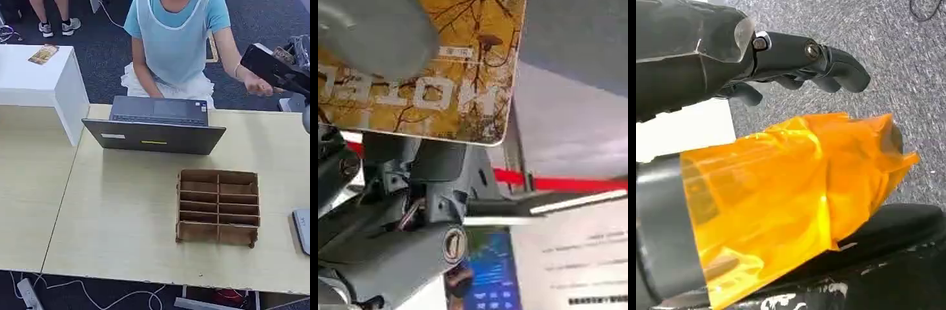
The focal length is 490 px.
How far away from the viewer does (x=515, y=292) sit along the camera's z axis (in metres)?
8.326

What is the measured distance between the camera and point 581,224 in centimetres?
781.6

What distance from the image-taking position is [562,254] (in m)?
7.976

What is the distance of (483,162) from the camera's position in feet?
4.298

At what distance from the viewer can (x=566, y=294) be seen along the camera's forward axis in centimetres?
790.0

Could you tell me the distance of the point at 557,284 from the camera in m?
7.980

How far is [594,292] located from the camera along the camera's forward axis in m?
7.617
